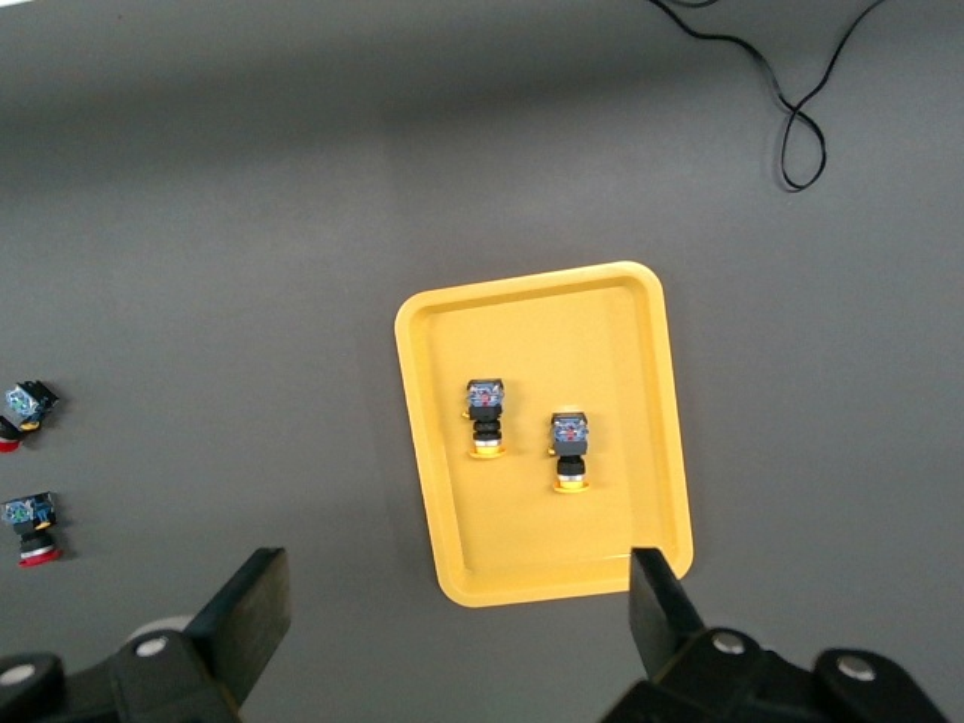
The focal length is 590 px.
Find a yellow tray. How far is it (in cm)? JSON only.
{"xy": [577, 338], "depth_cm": 59.6}
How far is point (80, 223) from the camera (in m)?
0.625
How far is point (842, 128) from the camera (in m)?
0.556
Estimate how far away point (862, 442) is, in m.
0.589
